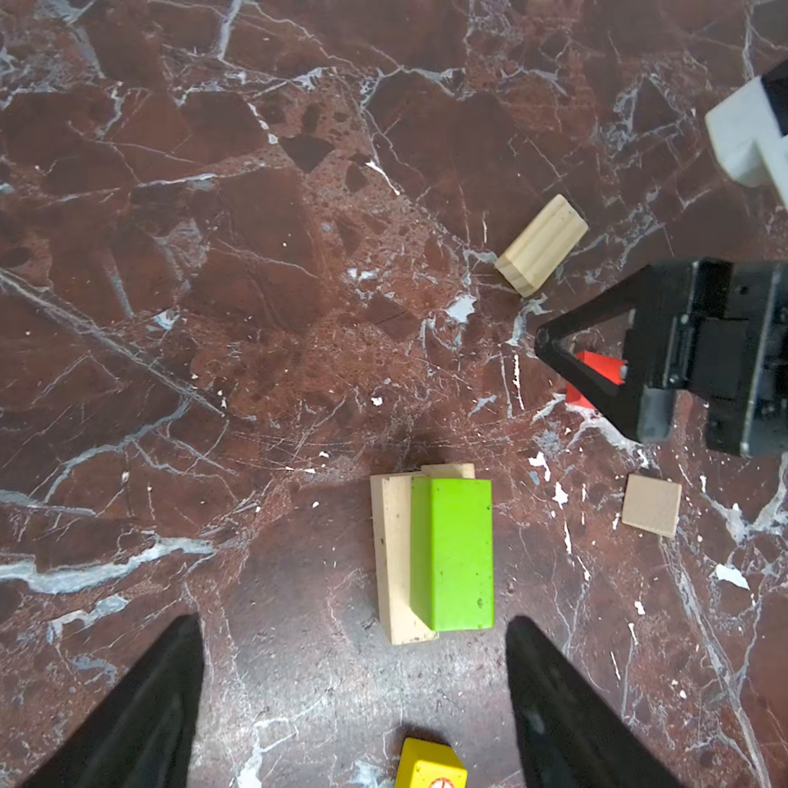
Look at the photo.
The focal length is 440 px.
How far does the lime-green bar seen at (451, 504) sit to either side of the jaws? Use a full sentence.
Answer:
The side offset from the fingertips to the lime-green bar seen at (451, 504) works out to 43 millimetres right.
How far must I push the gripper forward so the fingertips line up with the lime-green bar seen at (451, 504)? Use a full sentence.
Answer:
The lime-green bar seen at (451, 504) lies ahead of the gripper tips, along the gripper axis, by 93 millimetres.
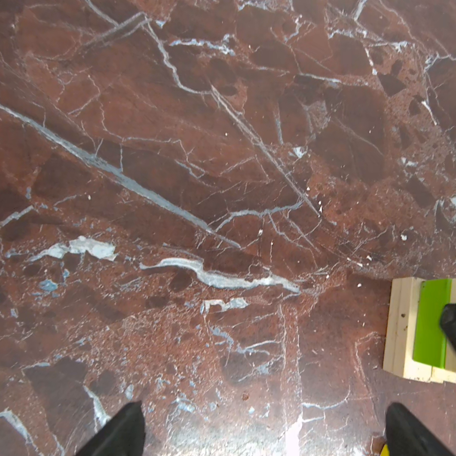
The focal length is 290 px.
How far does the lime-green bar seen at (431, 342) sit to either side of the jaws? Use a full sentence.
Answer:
The side offset from the fingertips to the lime-green bar seen at (431, 342) works out to 123 millimetres right.
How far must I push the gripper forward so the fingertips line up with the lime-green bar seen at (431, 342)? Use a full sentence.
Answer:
The lime-green bar seen at (431, 342) lies ahead of the gripper tips, along the gripper axis, by 101 millimetres.
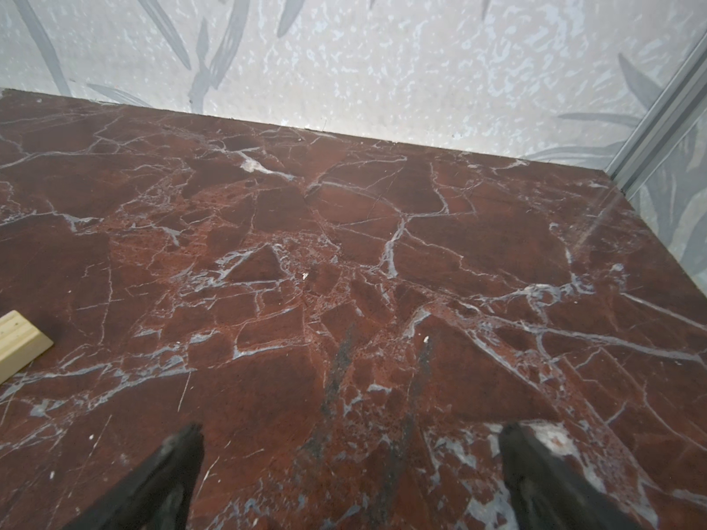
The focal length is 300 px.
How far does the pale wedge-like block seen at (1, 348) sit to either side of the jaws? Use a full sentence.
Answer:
The side offset from the fingertips to the pale wedge-like block seen at (1, 348) works out to 197 millimetres left.
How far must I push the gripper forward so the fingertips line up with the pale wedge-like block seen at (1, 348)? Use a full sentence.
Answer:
The pale wedge-like block seen at (1, 348) lies ahead of the gripper tips, along the gripper axis, by 73 millimetres.
